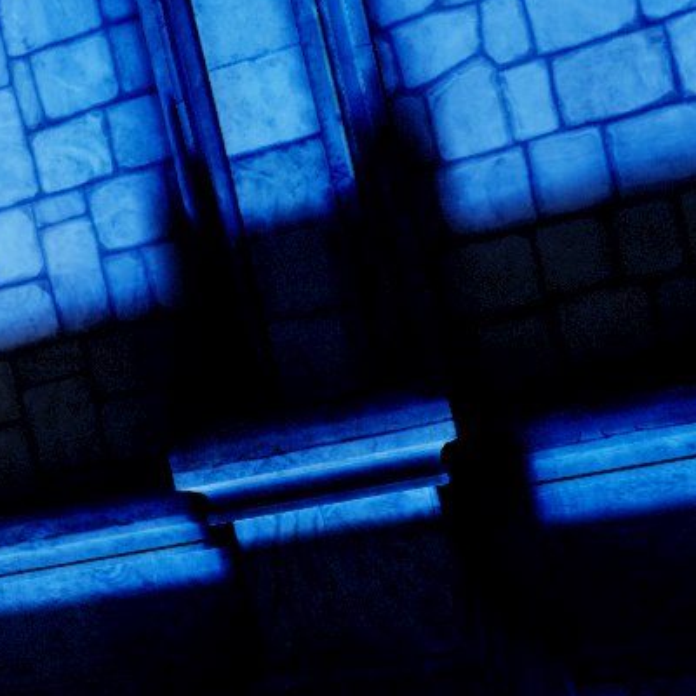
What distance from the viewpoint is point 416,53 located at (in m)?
2.31

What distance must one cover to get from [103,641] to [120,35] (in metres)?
2.79

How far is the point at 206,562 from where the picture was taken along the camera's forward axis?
2.58 m

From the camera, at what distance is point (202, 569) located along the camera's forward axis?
2.59m

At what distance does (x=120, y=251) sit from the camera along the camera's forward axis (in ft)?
8.95

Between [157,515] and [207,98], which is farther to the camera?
[157,515]

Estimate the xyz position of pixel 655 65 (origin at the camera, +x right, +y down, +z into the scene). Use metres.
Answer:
(1.25, -1.15, 2.09)

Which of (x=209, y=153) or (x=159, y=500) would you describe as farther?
(x=159, y=500)

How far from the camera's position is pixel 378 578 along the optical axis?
197 centimetres

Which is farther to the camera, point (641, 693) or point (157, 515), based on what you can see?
point (157, 515)

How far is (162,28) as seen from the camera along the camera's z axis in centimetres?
235

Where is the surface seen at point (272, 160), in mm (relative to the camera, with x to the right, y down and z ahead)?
(-279, -721, 2127)

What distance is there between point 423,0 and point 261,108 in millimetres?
879

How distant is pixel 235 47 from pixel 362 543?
1.89 meters

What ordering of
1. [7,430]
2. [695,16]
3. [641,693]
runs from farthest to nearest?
[7,430], [695,16], [641,693]

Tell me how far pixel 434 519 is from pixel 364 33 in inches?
73.4

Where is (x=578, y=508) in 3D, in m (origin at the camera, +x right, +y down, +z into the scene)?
(0.92, 0.63, 2.17)

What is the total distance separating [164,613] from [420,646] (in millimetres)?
1281

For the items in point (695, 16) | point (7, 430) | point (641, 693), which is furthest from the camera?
point (7, 430)

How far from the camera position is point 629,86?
212cm

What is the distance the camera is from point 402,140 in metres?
2.36

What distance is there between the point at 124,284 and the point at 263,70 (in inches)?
48.5

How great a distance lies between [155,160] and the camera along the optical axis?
264cm
